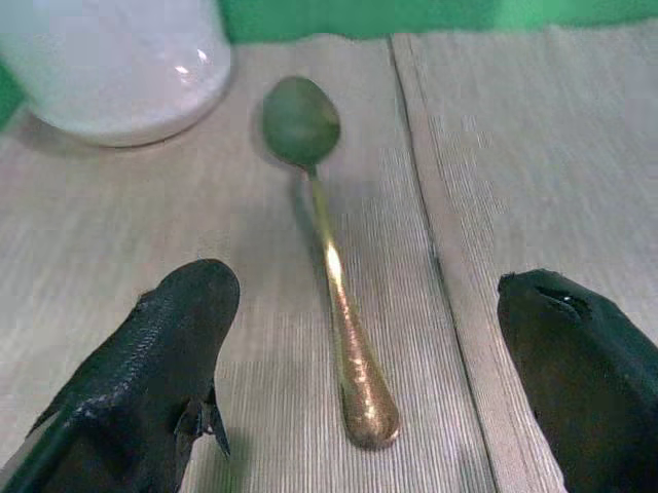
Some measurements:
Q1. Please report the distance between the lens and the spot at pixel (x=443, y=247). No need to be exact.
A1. 19 cm.

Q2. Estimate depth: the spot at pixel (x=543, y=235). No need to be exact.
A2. 19 cm.

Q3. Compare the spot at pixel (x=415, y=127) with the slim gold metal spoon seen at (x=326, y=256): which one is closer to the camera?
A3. The slim gold metal spoon seen at (x=326, y=256).

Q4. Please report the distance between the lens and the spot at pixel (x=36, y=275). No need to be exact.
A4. 19 cm.

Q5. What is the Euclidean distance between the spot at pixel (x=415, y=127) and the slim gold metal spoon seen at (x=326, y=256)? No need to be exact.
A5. 10 cm.

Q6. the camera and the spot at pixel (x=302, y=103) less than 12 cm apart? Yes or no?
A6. No.

